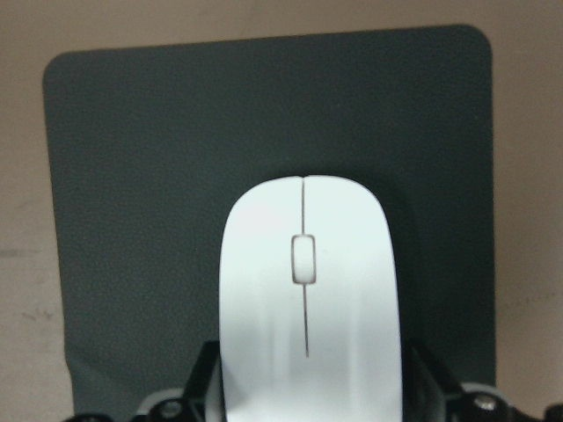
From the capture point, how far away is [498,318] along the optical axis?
148mm

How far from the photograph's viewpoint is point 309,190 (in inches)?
5.21

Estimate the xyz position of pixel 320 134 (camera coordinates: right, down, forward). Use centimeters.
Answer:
(1.3, -2.8, 14.5)

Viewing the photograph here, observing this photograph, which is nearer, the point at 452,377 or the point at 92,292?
the point at 452,377

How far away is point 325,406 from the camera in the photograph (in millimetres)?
125

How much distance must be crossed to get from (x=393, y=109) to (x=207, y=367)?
107 mm

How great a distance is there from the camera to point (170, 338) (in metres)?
0.155

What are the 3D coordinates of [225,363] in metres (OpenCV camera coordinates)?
(-0.018, 0.047, 0.128)

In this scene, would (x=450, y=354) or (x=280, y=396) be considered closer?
(x=280, y=396)

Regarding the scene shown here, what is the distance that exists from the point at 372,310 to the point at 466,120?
74 mm

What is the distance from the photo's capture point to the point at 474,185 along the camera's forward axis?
0.144 meters

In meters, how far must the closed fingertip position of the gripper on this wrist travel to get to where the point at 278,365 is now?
0.039

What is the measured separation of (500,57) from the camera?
0.140 meters

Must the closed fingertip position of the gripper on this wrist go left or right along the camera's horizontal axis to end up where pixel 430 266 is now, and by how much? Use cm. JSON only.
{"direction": "right", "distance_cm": 4.1}

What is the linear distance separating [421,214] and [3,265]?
0.158m

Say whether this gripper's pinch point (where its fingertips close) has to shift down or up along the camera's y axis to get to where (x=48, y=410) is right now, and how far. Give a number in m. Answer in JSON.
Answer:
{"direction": "down", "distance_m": 0.021}

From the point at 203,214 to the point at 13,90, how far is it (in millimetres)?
83

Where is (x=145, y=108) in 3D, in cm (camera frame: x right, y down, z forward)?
(-4.9, -3.8, 14.7)

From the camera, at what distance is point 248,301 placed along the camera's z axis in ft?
0.417

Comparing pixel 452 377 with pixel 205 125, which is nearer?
pixel 452 377

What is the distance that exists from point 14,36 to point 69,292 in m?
0.096

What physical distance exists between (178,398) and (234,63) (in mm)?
109

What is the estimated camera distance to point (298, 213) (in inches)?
5.12

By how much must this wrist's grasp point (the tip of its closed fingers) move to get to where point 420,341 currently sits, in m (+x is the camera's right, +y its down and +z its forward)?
(0.037, -0.011, -0.014)

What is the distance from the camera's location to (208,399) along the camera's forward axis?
0.119 meters
